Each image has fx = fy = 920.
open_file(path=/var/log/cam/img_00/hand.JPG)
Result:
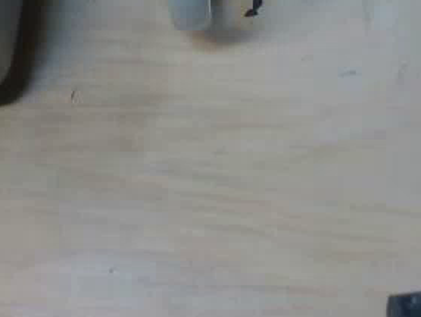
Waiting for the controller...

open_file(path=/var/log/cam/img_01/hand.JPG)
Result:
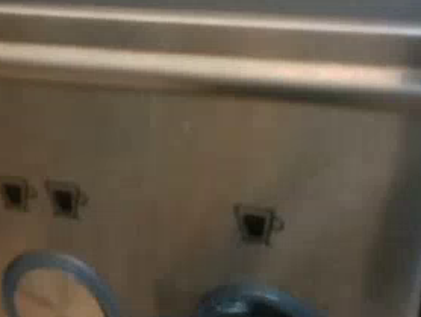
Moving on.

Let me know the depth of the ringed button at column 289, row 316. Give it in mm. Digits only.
123
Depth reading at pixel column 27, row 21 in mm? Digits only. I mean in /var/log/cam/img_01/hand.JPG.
114
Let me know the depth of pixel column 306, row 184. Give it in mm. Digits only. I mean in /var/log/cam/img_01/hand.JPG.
113
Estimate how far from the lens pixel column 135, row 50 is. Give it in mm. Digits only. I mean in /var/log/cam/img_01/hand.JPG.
111
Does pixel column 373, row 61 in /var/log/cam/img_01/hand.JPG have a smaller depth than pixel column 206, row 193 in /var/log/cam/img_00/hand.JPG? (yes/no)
Yes
